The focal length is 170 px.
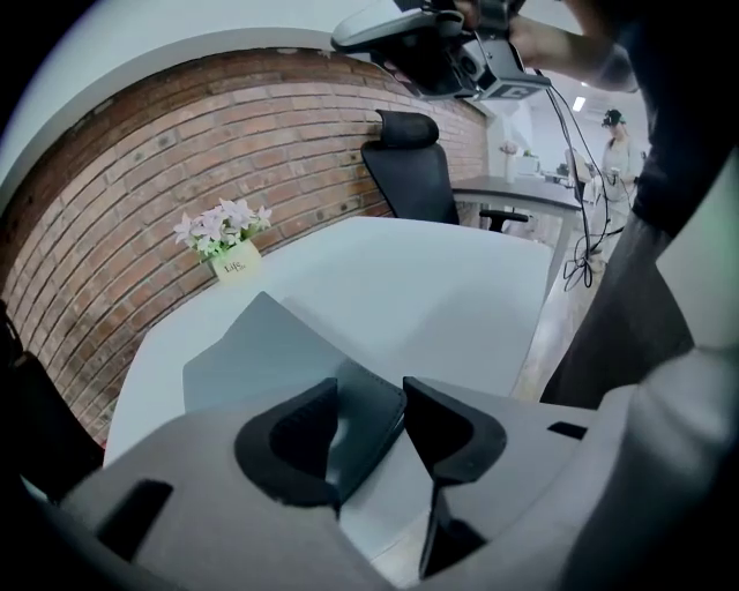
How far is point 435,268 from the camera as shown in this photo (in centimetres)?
24.1

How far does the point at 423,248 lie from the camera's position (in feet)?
0.968

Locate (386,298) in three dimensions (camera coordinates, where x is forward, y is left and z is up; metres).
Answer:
(0.212, -0.019, -0.003)

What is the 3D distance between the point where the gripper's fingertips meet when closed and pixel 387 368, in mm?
33

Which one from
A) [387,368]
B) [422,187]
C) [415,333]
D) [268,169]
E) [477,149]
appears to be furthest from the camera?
[477,149]

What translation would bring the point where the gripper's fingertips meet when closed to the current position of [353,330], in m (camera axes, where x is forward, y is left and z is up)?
(0.072, 0.026, 0.017)

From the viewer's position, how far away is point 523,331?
13.1cm

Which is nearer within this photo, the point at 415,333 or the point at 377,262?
the point at 415,333

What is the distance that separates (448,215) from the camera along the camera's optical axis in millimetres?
792

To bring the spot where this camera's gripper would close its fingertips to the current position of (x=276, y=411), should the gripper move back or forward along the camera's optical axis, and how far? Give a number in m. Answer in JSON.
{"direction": "back", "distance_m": 0.054}

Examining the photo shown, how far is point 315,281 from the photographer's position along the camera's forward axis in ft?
0.926

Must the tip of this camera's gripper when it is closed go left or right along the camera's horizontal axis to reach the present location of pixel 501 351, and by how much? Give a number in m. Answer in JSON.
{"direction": "right", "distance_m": 0.104}

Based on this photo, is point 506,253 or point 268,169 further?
point 268,169

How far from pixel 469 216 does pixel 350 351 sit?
1587 mm

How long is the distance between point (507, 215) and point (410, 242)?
66.9 cm

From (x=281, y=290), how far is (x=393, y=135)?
700 mm

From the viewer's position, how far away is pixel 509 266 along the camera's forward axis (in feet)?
0.680

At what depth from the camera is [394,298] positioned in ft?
0.685

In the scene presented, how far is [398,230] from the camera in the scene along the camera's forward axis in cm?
39.3

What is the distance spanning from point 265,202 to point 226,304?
1.188 feet

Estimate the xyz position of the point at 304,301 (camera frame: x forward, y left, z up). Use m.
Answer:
(0.242, 0.095, -0.008)

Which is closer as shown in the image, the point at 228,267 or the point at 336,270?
the point at 336,270

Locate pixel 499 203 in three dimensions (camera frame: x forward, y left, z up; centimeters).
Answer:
(68.7, -63.6, 45.8)

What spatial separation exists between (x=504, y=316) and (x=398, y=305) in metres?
0.113

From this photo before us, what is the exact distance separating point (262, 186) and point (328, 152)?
27.2cm

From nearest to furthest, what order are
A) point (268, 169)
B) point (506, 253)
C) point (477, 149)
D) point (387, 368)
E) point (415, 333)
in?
1. point (387, 368)
2. point (415, 333)
3. point (506, 253)
4. point (268, 169)
5. point (477, 149)

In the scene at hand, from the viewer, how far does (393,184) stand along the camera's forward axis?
0.613 metres
